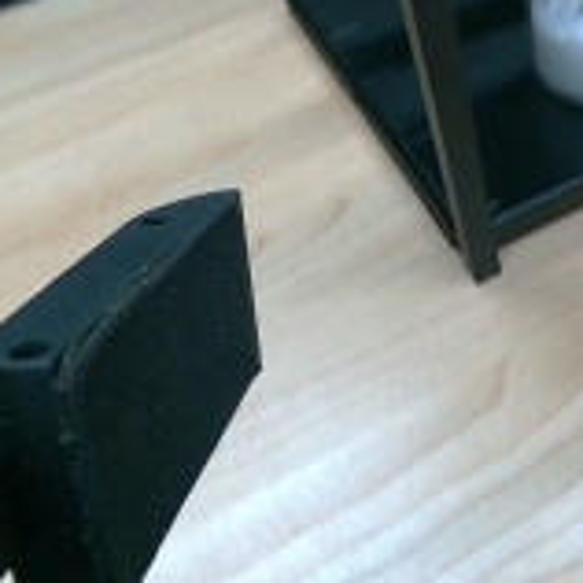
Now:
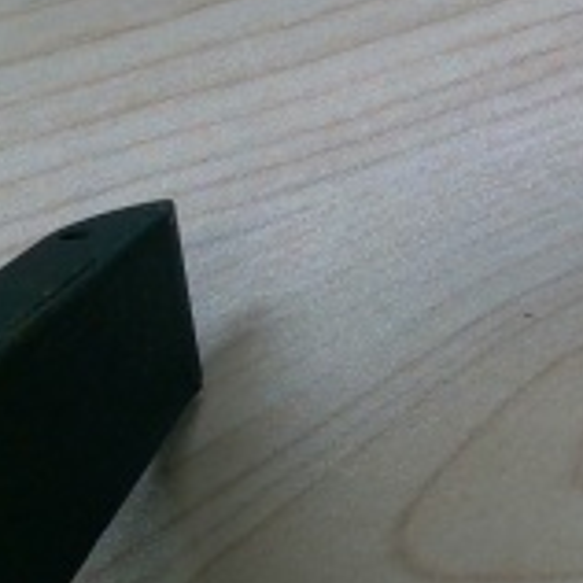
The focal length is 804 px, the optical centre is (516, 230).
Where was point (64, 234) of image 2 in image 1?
on the gripper
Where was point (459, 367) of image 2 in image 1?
out of view
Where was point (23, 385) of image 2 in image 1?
on the gripper
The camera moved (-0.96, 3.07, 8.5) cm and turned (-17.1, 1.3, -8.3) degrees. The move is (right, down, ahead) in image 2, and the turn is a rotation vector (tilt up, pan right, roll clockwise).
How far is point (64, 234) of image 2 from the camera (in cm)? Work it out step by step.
Match in image 1: it moves with the camera, so can't triangulate
Depth ≈ 8.1 cm
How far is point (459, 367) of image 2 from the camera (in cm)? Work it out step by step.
Match in image 1: out of view, so can't triangulate
Depth ≈ 10.8 cm
